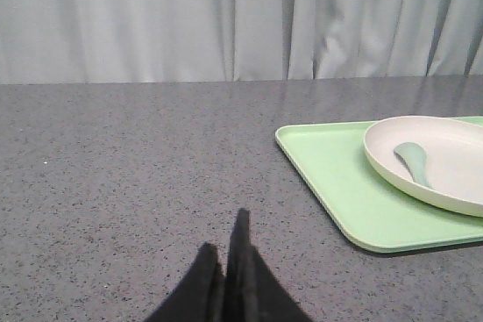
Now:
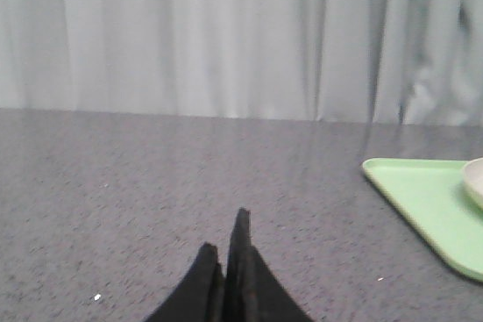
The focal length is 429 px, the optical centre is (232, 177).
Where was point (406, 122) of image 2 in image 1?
[319, 76]
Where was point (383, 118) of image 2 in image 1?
[298, 73]
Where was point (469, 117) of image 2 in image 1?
[377, 67]
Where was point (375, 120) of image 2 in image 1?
[290, 77]
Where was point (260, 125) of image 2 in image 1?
[177, 89]
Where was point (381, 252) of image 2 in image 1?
[289, 230]
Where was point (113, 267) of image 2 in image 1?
[25, 280]
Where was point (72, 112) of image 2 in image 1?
out of view
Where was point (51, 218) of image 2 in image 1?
out of view
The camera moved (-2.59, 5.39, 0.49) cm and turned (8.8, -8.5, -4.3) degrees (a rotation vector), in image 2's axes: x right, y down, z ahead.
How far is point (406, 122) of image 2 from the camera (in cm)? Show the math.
Same point in image 1: (319, 76)
Lens distortion: small
Without the rotation = (319, 76) rotated by (-8.8, 8.5, 4.3) degrees = (390, 150)
Parallax in y = 150 - 122 = 28 px
Pixels from centre = 150 - 177 = -27 px
Depth = (focal length * move down - pixels from centre * move ahead) / parallax = (429 * 5.39 - (-27) * 0.49) / 28 = (2312.31 - (-13.23)) / 28 = 2325.54 / 28 = 83.1 cm
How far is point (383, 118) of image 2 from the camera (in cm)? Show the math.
Same point in image 1: (298, 73)
Lens distortion: small
Without the rotation = (298, 73) rotated by (-8.8, 8.5, 4.3) degrees = (368, 146)
Parallax in y = 146 - 118 = 28 px
Pixels from centre = 146 - 177 = -31 px
Depth = (focal length * move down - pixels from centre * move ahead) / parallax = (429 * 5.39 - (-31) * 0.49) / 28 = (2312.31 - (-15.19)) / 28 = 2327.5 / 28 = 83.1 cm
